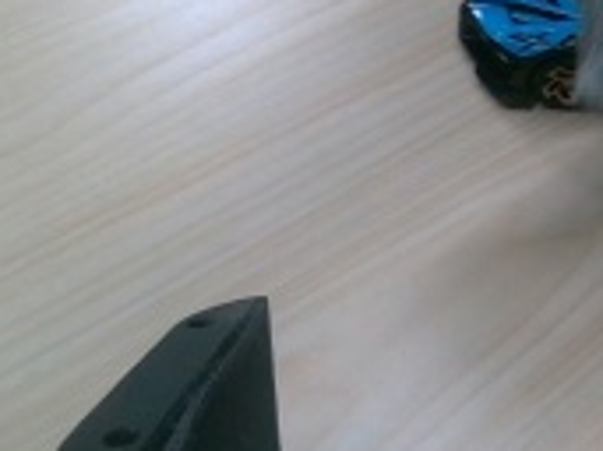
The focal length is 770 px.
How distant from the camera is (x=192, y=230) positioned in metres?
0.222

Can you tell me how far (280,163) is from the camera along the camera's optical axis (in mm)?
233

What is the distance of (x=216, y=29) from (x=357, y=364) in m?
0.129

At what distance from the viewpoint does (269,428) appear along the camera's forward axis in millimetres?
95

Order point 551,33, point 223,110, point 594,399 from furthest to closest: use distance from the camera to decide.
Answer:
point 223,110 → point 551,33 → point 594,399

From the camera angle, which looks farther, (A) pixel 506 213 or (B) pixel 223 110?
(B) pixel 223 110

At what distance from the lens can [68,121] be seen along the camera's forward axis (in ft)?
0.815

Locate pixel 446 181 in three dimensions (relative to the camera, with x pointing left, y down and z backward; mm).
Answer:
(-43, -13, -225)

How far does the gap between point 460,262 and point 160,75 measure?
4.47 inches

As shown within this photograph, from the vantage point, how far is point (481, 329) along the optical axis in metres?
0.197

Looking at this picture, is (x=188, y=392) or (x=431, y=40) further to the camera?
(x=431, y=40)

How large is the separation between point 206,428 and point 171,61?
0.656 feet

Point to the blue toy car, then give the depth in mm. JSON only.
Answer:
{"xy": [520, 22], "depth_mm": 230}

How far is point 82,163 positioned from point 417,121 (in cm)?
9.9

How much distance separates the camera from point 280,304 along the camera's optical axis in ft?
0.678

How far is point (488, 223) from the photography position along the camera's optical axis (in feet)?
0.705

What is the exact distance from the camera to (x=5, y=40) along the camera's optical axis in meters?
0.270

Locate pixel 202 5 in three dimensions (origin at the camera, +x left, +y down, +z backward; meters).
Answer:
(0.031, -0.073, -0.274)
